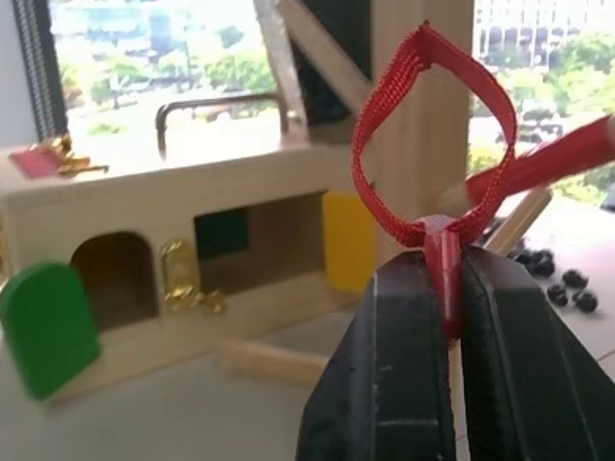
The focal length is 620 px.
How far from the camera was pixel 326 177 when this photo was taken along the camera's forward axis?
42.1 cm

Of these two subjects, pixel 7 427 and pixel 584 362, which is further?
pixel 7 427

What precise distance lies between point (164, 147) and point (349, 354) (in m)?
0.375

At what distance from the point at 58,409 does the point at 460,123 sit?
31.9 cm

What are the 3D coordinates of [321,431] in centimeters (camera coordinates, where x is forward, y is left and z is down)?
(6.4, -0.2, 2.1)

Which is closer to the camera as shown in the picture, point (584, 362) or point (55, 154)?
point (584, 362)

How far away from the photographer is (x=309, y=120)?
431 millimetres

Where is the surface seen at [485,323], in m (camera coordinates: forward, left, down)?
(0.072, -0.021, 0.011)

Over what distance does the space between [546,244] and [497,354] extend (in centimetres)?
56.9

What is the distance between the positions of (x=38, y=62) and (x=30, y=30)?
1.49 inches

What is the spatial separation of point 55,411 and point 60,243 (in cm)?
10.4

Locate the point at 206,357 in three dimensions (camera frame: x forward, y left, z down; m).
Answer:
(0.429, 0.067, 0.086)

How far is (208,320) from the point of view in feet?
1.408

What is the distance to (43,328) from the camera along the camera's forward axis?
1.164 feet

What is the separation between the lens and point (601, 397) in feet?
0.202

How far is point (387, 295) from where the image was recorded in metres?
0.079

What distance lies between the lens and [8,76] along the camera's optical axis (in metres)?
0.727

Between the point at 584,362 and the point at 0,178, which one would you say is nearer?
the point at 584,362

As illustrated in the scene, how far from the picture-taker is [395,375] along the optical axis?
0.065m

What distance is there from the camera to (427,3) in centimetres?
15.6

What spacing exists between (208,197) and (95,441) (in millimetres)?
153
